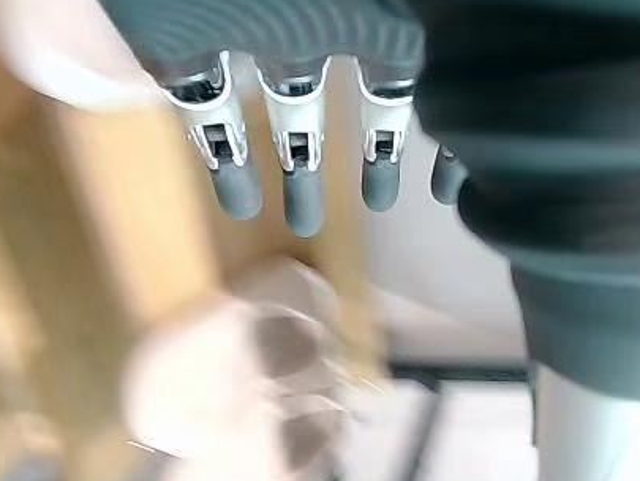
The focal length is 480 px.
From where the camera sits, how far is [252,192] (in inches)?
6.16

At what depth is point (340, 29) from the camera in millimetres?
78

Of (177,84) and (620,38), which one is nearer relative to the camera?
(620,38)

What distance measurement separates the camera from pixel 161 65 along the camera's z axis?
0.323 ft

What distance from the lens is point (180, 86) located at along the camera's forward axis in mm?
110

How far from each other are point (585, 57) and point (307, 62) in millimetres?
61

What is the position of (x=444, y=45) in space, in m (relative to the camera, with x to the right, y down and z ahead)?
(0.016, -0.025, 0.063)

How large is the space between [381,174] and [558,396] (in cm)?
10.3

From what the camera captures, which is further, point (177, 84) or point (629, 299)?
point (177, 84)

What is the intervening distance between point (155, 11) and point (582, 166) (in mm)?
70

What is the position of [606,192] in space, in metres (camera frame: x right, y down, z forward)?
(0.034, -0.006, 0.056)

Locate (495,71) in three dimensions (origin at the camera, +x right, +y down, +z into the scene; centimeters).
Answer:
(2.1, -2.0, 5.8)

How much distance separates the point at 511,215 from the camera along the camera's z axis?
6.5cm

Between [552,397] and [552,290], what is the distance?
23 millimetres

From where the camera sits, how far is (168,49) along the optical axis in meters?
0.092

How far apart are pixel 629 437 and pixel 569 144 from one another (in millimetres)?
46

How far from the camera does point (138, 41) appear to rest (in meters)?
0.093

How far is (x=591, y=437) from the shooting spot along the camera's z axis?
2.80 inches

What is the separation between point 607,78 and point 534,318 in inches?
1.38

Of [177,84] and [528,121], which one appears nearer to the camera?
[528,121]

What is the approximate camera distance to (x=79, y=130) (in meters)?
0.309
